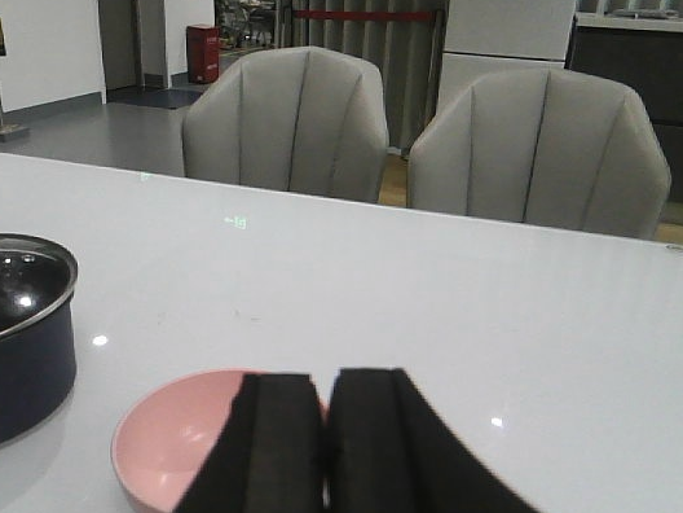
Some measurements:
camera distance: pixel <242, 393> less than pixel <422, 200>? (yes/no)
yes
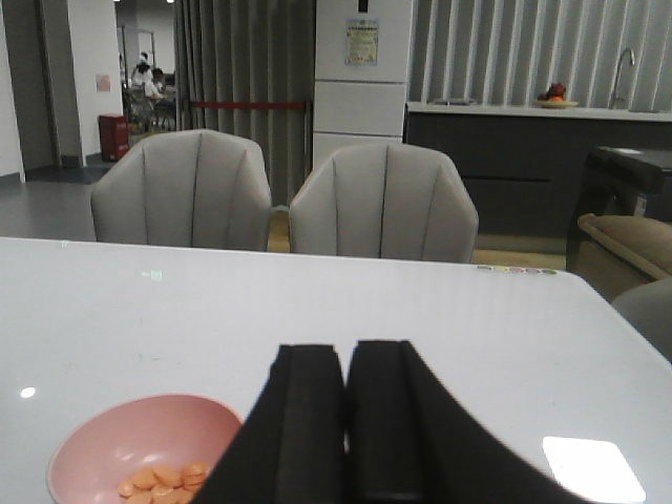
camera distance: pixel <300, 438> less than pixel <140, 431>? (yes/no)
yes
